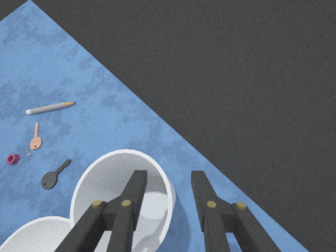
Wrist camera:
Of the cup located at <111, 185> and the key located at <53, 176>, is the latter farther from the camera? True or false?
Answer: True.
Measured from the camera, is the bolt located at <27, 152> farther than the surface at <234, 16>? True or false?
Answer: False.
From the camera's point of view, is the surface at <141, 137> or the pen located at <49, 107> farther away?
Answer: The pen located at <49, 107> lies farther out.
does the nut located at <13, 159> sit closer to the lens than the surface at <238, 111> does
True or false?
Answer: True.
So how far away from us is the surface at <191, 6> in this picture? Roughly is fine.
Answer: I'd estimate 127 cm.
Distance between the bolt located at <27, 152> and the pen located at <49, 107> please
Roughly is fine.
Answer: About 8 cm apart.
